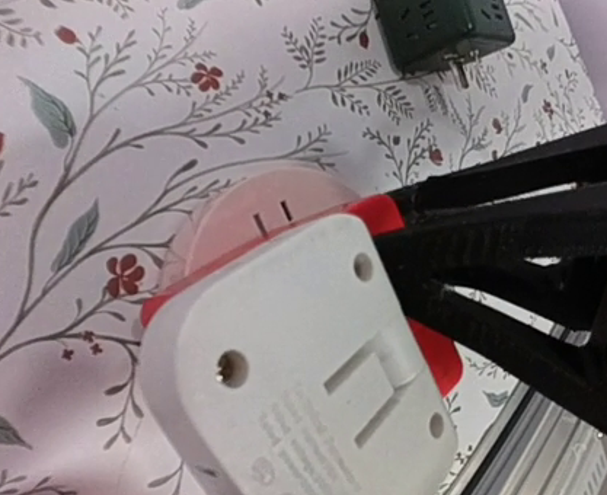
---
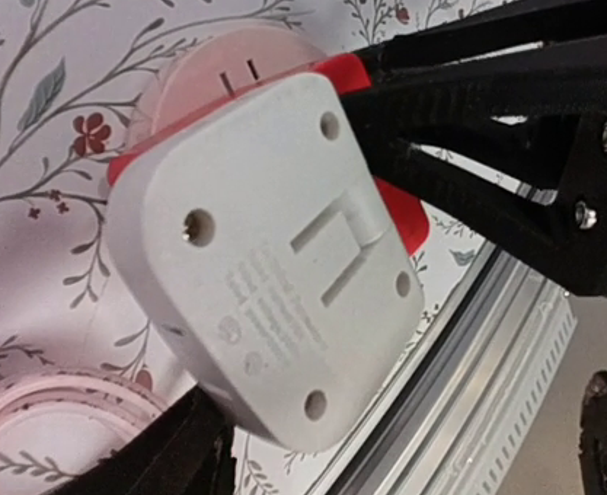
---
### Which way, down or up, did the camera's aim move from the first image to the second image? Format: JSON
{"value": "down"}

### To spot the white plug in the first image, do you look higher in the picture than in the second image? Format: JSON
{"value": "no"}

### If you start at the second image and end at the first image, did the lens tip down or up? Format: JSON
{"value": "up"}

